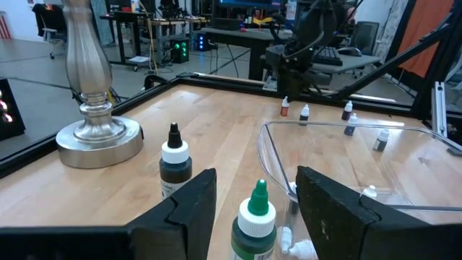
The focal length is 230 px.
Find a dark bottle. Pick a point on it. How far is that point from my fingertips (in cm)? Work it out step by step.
Where the fingertips would meet: at (254, 173), depth ≈ 11.0 cm
Dark bottle: at (175, 162), depth ≈ 24.2 cm
Ahead = object depth - fingertip depth = 24.2 - 11.0 = 13.2 cm
Right of the fingertips ≈ -6.9 cm
Down from the fingertips ≈ 1.3 cm
Straight-line distance = √(ahead² + right² + down²) = √(13.2² + (-6.9)² + 1.3²) = 15.0 cm
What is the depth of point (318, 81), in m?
0.482
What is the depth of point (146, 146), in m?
0.421
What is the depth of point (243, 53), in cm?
359.0
